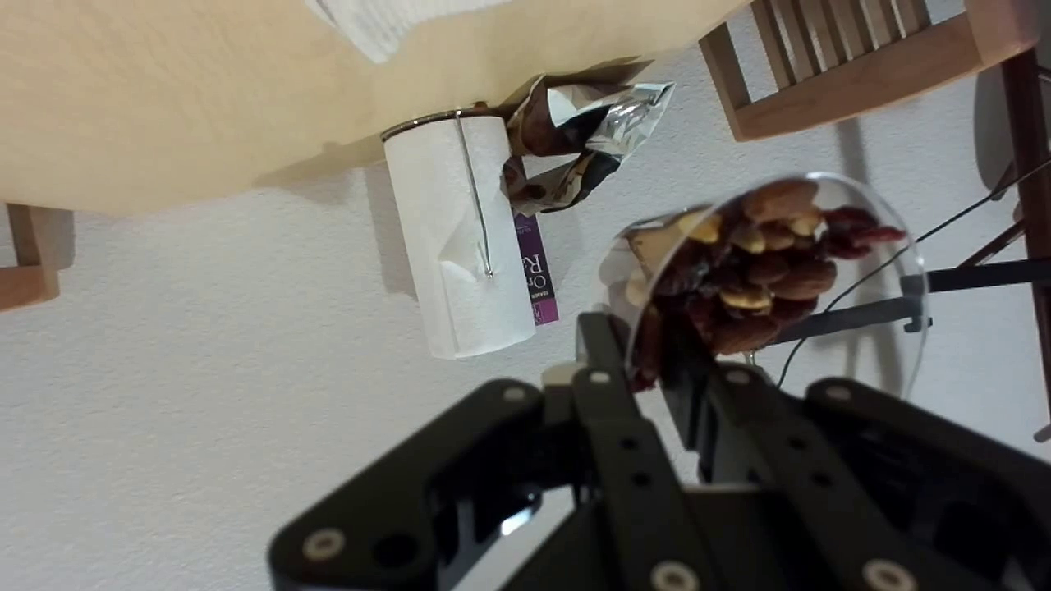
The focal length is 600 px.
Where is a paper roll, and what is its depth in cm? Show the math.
Pixel: (476, 309)
Edges: (441, 121), (491, 351)
Span in the image = √((491 - 441)² + (351 - 121)²) = 235 px
Real span ≈ 28.6 cm
Depth = focal length · real span / span in the image = 600 · 28.6 / 235 = 73.0 cm
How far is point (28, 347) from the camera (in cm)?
93.9
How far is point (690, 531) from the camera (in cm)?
7.6
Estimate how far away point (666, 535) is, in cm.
7.5
